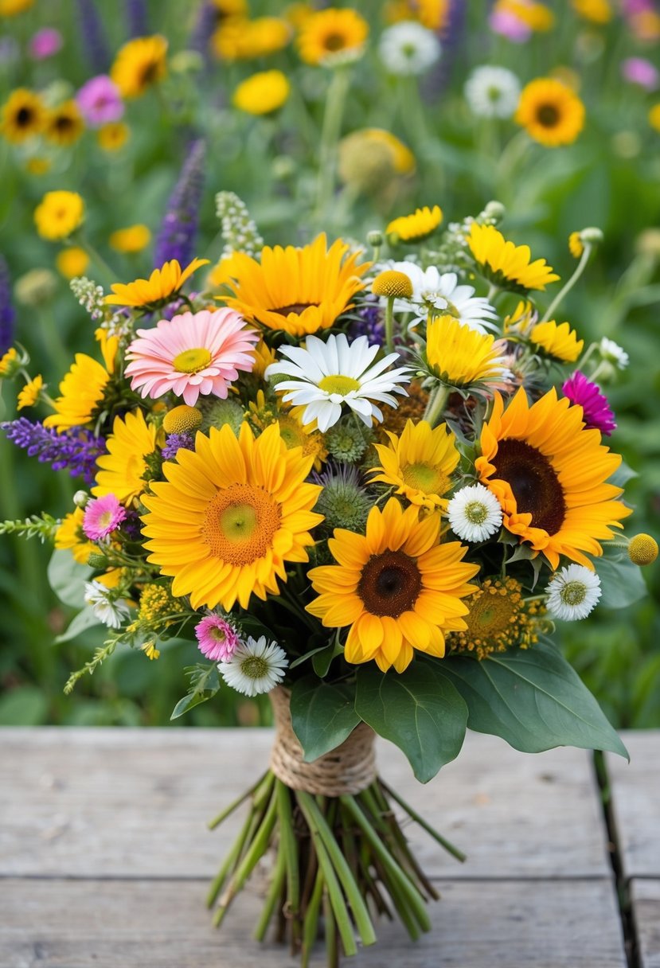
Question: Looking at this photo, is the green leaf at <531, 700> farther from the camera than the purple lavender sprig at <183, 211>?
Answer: No

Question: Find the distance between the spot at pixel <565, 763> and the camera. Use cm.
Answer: 130.7 cm

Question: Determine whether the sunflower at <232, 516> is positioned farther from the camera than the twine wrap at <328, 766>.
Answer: No

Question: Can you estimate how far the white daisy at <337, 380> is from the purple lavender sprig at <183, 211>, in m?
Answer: 0.387 m

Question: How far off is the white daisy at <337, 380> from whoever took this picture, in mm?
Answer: 918 mm

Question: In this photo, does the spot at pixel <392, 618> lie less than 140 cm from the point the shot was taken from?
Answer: Yes

